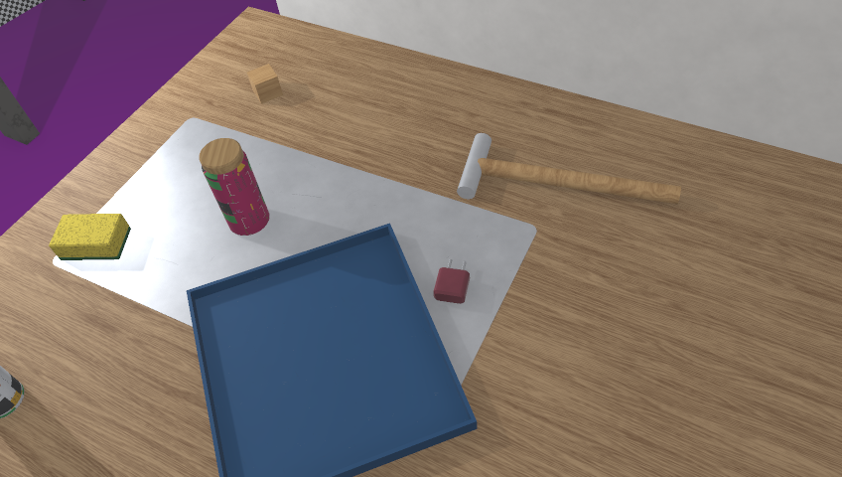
farther from lens, the point at <77, 155> or the tray at <324, 363>: the point at <77, 155>
viewer distance to the cube at <265, 83>: 115.7 cm
the sponge at <90, 237> distance from viewpoint: 98.1 cm
the hammer at <555, 177> z-depth: 99.5 cm
